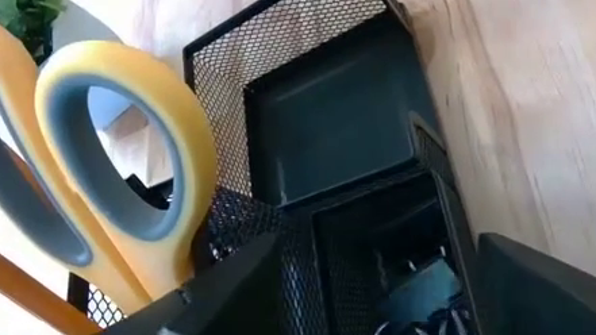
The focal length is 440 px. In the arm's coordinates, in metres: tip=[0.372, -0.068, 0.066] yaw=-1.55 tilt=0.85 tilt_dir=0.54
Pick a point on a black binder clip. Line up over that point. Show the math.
Black binder clip: pixel (420, 324)
Going straight down, the gripper lands at: (472, 287)
Offset right in the picture: about -0.020 m
Offset up in the picture: about -0.014 m
Picture right, in the arm's axes = (cos(yaw), sin(yaw)) = (cos(-1.55), sin(-1.55)) = (0.021, -1.000)
Picture up, in the arm's axes = (-sin(yaw), cos(yaw)) = (1.000, 0.021)
Move = offset right * picture right + offset up * picture up = -0.020 * (0.021, -1.000) + (-0.014) * (1.000, 0.021) = (-0.014, 0.020) m
New position = tip + move = (0.372, -0.068) + (-0.014, 0.020) = (0.358, -0.048) m
Length of the move = sqrt((-0.014)^2 + 0.020^2) = 0.024 m
Lined up already (within 0.02 m)? 0.024 >= 0.02, so no
